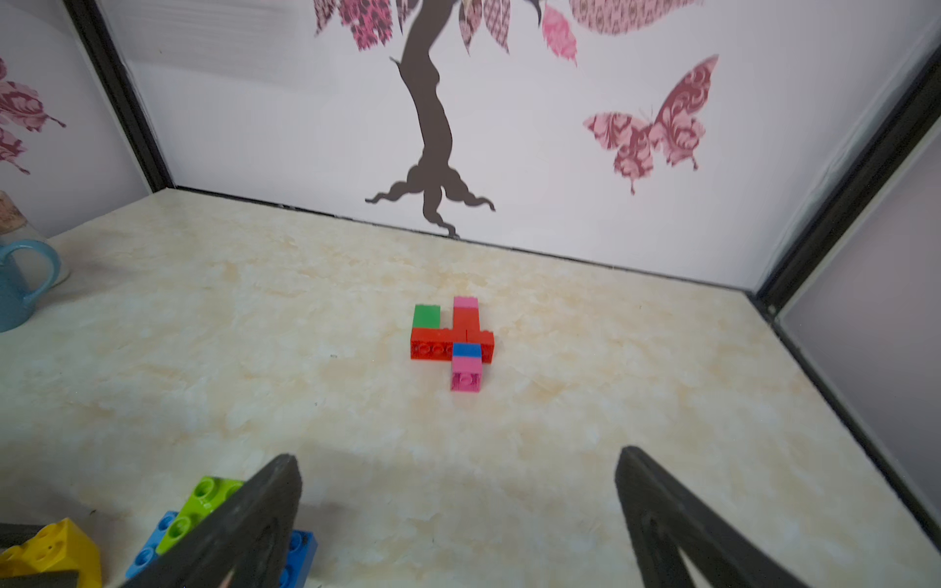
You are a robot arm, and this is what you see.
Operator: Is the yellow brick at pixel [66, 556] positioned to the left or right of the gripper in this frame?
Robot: Left, no doubt.
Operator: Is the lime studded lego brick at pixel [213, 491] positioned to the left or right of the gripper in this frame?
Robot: Left, no doubt.
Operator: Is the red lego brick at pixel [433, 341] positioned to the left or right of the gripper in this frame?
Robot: Left, no doubt.
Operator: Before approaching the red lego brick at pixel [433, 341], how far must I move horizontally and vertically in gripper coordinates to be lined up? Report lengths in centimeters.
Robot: Go 3.2 cm left and 13.4 cm down.
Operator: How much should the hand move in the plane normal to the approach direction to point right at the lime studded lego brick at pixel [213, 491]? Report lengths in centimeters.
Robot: Shift 12.6 cm left and 7.7 cm down.
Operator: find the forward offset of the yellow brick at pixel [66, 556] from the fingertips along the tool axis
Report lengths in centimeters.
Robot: 4.8 cm forward.
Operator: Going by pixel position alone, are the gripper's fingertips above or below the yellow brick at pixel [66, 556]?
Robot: In the photo, the gripper's fingertips are above the yellow brick at pixel [66, 556].
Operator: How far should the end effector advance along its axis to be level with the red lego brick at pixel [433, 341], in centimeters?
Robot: 24.3 cm forward.
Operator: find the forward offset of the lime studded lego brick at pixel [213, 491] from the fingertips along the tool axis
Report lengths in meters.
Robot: It's 0.043 m.
